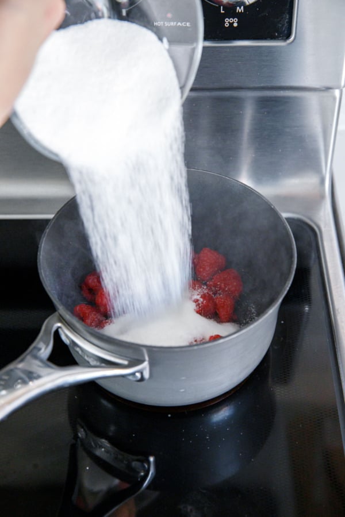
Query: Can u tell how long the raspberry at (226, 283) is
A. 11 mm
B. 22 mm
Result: B.
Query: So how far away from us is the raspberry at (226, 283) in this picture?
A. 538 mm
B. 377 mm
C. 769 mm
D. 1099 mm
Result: A.
